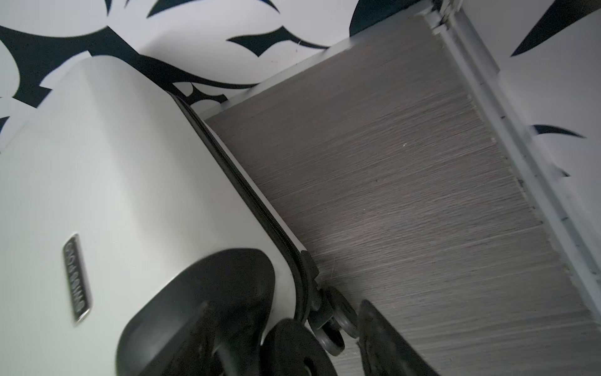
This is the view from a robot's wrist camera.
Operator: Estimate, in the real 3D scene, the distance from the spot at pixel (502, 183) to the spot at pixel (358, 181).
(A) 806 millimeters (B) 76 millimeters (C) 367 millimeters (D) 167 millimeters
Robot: D
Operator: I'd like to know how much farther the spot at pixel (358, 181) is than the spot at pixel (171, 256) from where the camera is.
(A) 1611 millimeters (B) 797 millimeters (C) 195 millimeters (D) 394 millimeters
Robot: C
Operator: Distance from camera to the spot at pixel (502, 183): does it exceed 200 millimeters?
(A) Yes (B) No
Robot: A
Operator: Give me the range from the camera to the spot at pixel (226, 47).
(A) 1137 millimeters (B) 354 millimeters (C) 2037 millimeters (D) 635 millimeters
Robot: B
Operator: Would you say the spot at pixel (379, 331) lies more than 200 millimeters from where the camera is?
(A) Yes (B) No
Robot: B
